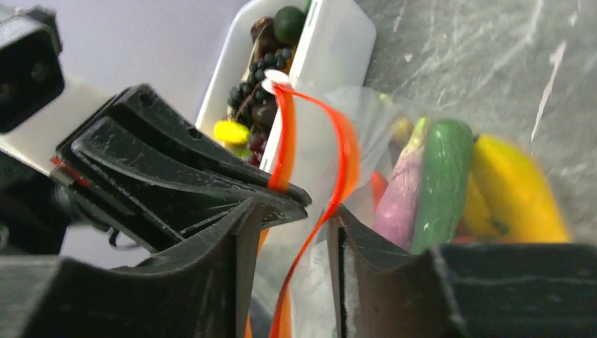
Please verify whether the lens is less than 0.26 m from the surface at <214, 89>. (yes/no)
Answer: no
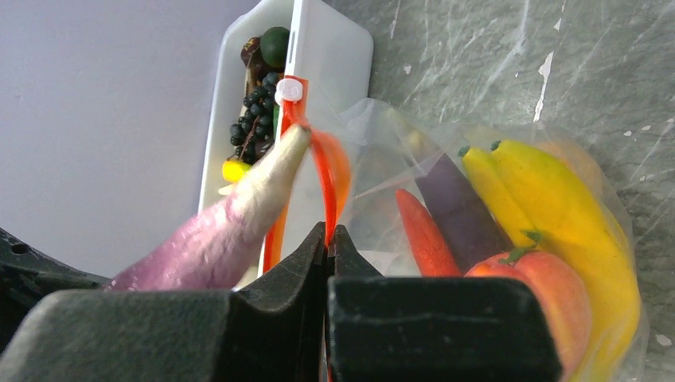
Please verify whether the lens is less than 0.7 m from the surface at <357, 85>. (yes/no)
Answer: yes
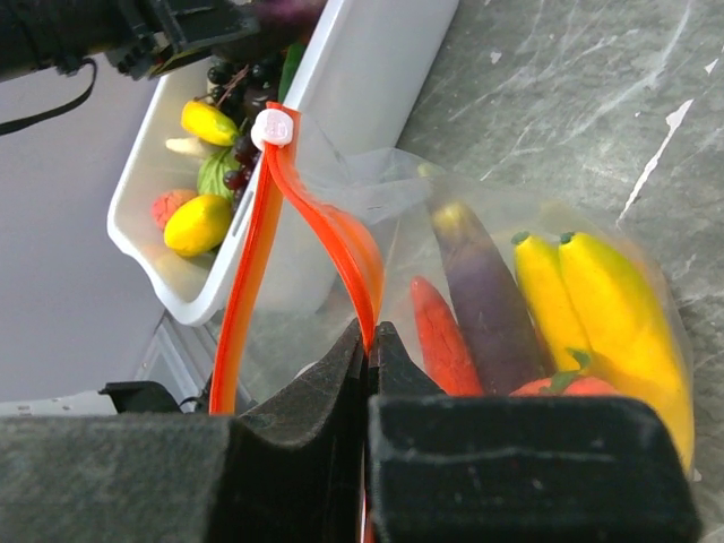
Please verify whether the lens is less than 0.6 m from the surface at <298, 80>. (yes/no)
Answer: yes
